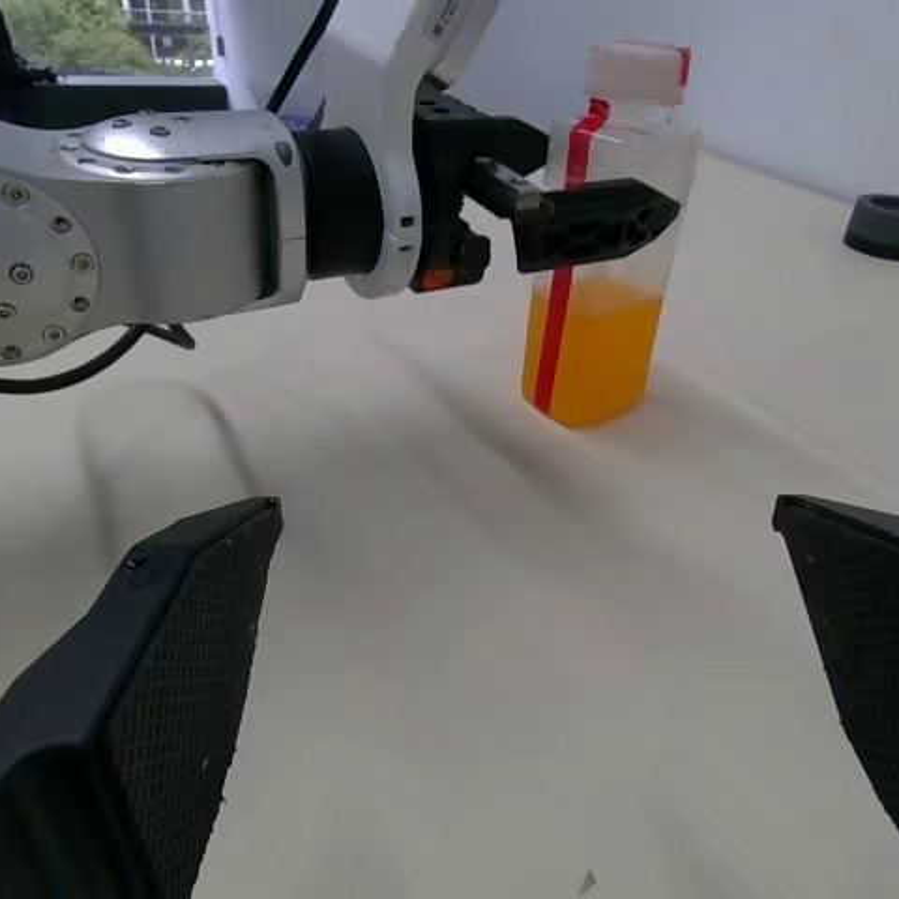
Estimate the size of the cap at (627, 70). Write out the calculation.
Actual size ~ 3.7 cm
Opposite edges: (588, 67), (687, 77)
Size in pixels = sqrt((687 - 588)**2 + (77 - 67)**2) = 100 px
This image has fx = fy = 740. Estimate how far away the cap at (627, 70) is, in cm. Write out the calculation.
Depth = focal length * actual size / size in pixels = 740 * 3.7 / 100 = 27.4 cm
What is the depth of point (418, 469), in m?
0.332
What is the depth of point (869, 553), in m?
0.081
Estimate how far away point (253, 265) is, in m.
0.234
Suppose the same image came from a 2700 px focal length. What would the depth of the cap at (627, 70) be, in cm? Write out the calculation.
Depth = focal length * actual size / size in pixels = 2700 * 3.7 / 100 = 99.9 cm
